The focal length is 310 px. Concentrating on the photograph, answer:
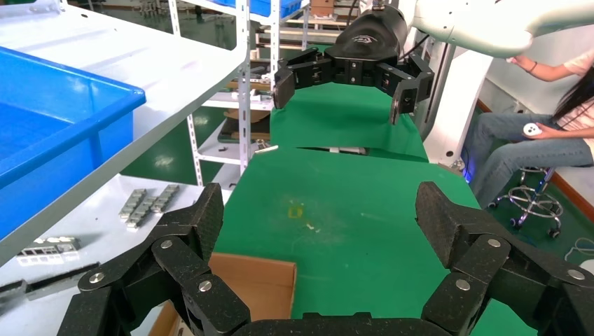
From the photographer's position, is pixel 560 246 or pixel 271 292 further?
pixel 560 246

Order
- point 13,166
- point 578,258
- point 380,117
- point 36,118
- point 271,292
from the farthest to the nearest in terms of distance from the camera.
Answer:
point 578,258 > point 380,117 > point 271,292 > point 36,118 > point 13,166

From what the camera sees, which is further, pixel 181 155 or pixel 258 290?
pixel 181 155

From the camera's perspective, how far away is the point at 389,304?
0.520 m

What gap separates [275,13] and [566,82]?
2.627 meters

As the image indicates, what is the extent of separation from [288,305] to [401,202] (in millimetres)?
399

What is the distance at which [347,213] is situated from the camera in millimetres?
714

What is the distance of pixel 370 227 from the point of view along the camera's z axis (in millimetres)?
679

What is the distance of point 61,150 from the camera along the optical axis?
0.263 metres

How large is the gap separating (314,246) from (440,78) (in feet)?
5.185

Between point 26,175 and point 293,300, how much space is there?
38.1cm

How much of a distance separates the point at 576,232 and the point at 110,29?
2.793m

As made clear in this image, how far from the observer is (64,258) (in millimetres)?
701

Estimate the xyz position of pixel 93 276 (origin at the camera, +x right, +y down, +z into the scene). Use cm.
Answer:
(-6.3, 3.2, 9.2)

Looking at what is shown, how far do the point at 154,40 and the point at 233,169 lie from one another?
4.831ft

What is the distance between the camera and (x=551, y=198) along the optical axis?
216.1 centimetres

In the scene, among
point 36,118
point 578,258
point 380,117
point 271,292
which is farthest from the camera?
point 578,258

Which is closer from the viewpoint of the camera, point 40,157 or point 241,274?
point 40,157

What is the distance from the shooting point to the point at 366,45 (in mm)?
323

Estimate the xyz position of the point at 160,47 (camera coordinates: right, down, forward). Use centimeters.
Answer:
(-29.4, -26.8, 64.9)

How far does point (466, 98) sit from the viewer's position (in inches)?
70.39

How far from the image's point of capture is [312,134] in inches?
58.57

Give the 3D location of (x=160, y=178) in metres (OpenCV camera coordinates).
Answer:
(-0.966, 0.049, 2.142)
